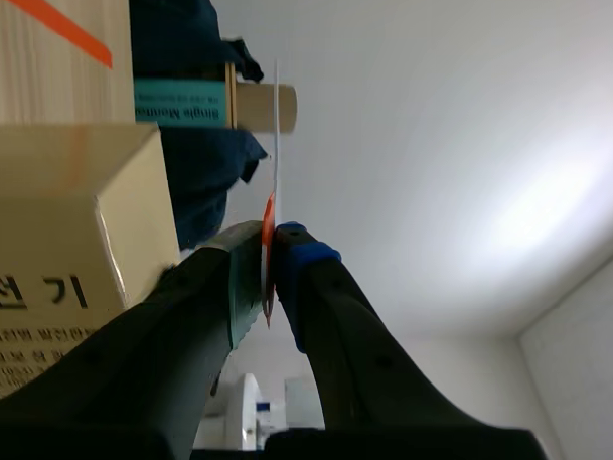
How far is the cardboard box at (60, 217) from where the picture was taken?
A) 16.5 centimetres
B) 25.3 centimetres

A)

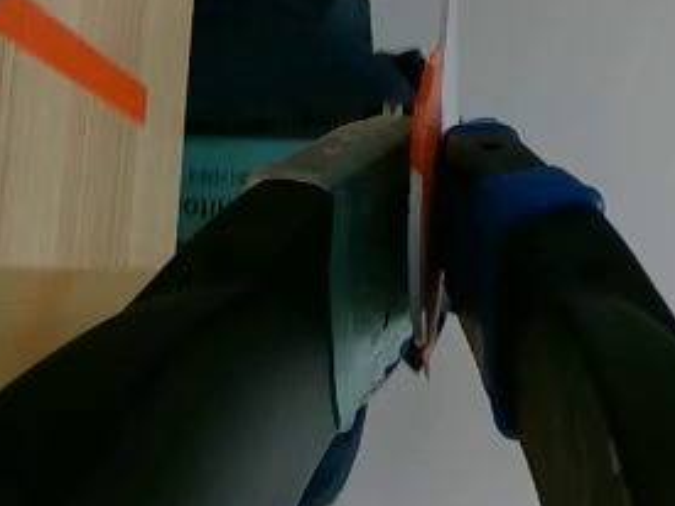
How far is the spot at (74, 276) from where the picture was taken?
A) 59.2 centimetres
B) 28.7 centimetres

B)

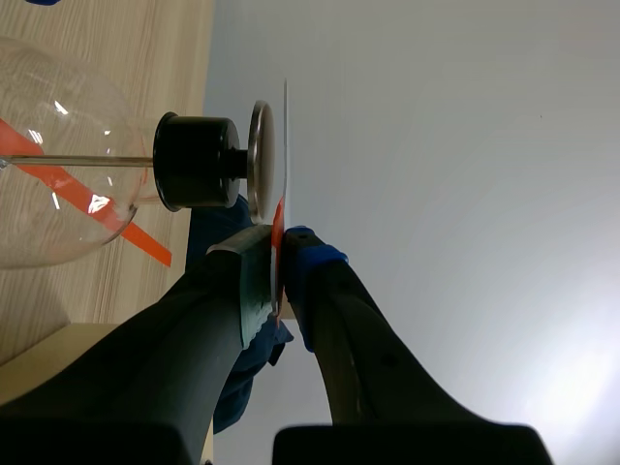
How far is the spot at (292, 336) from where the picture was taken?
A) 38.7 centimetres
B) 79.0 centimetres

B)

